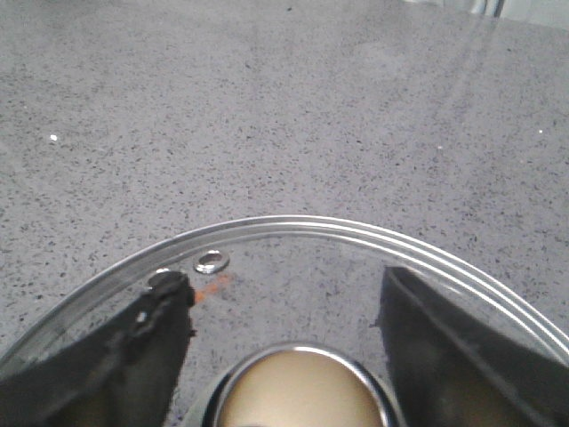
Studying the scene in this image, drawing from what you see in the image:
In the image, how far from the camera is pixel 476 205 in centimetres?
25.9

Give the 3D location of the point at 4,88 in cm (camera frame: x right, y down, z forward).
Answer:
(-23.0, -8.8, 36.2)

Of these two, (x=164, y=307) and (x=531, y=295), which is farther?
(x=531, y=295)

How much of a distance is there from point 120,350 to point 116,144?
0.243 metres

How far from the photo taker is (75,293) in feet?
0.675

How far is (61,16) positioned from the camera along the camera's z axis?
1.604 ft

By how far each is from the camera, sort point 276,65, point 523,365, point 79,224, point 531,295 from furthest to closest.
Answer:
point 276,65
point 79,224
point 531,295
point 523,365

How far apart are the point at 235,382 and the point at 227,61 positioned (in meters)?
0.334

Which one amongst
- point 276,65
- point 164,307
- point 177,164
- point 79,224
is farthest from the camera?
point 276,65

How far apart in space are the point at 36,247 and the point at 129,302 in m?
0.068

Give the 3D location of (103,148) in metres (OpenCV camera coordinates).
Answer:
(-0.123, -0.032, 0.300)

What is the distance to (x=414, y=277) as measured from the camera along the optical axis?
110mm

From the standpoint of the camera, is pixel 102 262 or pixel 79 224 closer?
pixel 102 262

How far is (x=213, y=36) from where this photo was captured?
1.478ft

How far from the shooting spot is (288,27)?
471 mm

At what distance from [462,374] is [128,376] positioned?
0.059 meters

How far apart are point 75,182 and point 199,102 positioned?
118 mm

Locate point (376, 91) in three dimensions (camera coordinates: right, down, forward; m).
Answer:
(0.076, -0.086, 0.364)

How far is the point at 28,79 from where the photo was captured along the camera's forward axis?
374mm

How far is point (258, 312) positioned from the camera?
20.3cm

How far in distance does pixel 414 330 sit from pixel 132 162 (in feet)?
0.774

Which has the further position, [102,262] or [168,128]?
[168,128]

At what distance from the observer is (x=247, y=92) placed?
36.2cm
